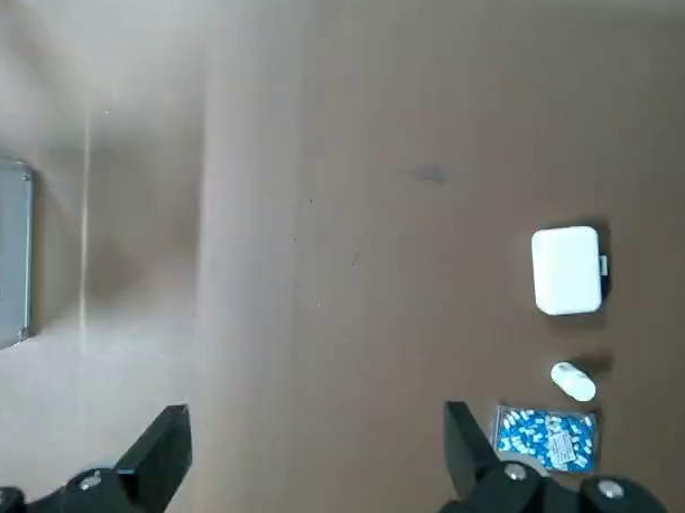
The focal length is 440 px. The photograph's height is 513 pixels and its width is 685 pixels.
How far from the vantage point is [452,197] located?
0.566m

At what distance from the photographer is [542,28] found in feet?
1.782

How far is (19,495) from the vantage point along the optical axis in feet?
0.319

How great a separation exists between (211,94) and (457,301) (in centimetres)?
42.7

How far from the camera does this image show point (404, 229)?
572 mm

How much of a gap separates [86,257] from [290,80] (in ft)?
1.211

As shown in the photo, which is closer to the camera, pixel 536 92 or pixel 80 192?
pixel 536 92

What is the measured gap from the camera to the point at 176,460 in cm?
13.0

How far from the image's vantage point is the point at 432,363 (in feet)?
1.923

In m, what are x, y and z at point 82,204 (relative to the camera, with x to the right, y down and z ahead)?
(-0.356, -0.072, 0.591)

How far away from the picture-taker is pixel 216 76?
0.568 meters

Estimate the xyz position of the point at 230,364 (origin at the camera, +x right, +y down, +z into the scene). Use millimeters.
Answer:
(-155, 149, 600)

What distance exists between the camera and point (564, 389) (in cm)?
54.6

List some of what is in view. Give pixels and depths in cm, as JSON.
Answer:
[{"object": "kit", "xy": [5, 254], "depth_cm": 55.2}]

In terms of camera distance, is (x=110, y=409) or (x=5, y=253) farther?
(x=110, y=409)

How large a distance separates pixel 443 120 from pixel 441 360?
31.7 centimetres

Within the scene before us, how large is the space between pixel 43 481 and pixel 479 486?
0.760m

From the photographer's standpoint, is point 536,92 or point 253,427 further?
point 253,427
